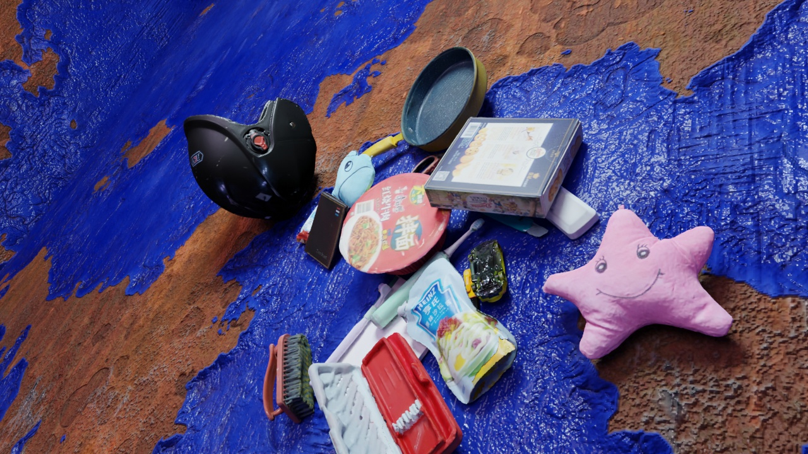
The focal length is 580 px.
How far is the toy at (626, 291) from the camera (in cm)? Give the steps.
Edge pixels: (543, 291), (707, 292)
Actual span across the line of sight ≈ 18.5 cm
Apparent span = √((707 − 543)² + (292 − 291)²) = 164 px
Distance = focal length × actual span ÷ apparent span = 580 × 18.5 ÷ 164 = 65.4 cm
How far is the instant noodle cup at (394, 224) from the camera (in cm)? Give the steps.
Edge pixels: (343, 224), (448, 223)
Actual span across the line of sight ≈ 16.8 cm
Apparent span = √((448 − 343)² + (224 − 223)²) = 105 px
Distance = focal length × actual span ÷ apparent span = 580 × 16.8 ÷ 105 = 92.8 cm
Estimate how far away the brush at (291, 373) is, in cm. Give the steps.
Edge pixels: (296, 334), (296, 422)
Actual span across the line of sight ≈ 13.6 cm
Apparent span = 422 − 334 = 88 px
Distance = focal length × actual span ÷ apparent span = 580 × 13.6 ÷ 88 = 89.6 cm
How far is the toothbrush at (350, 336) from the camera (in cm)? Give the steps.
Edge pixels: (389, 287), (324, 364)
Actual span across the line of sight ≈ 15.4 cm
Apparent span = √((389 − 324)² + (364 − 287)²) = 101 px
Distance = focal length × actual span ÷ apparent span = 580 × 15.4 ÷ 101 = 88.4 cm
